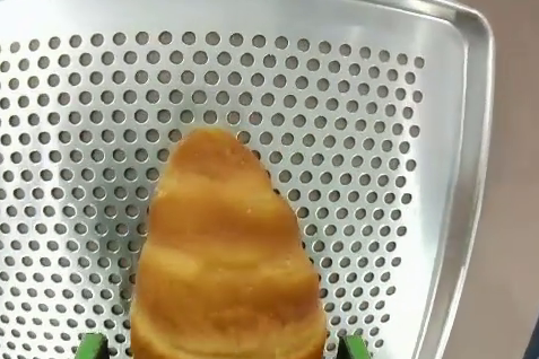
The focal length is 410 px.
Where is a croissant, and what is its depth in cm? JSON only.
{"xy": [224, 290], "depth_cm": 11.7}
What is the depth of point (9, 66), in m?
0.130
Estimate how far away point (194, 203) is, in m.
0.119
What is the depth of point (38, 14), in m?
0.125
